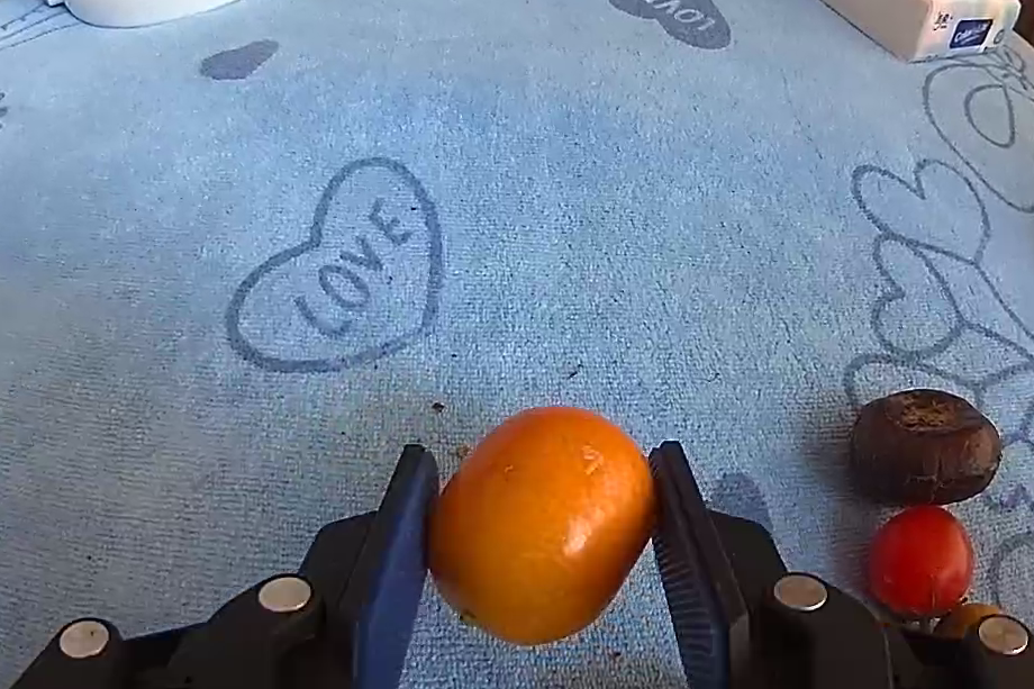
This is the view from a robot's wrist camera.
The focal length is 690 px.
When passing the dark brown round fruit located at (919,444) over to the orange located at (545,519), does the object travel leftward in the photo?
Yes
From the camera's view, to catch the dark brown round fruit located at (919,444) before it topples sideways into the orange located at (545,519), put the support on its left or right side?
Left
Looking from the bottom of the picture upward, is the dark brown round fruit located at (919,444) seen later than the red tomato located at (919,561)?
Yes
Flicking between left and right images of a stereo camera here, which would appear to jump less: the orange located at (545,519) or the dark brown round fruit located at (919,444)?
The dark brown round fruit
If depth keying removed only the more distant of the dark brown round fruit located at (919,444) and the orange located at (545,519), would the orange located at (545,519) stay in the picture?
Yes
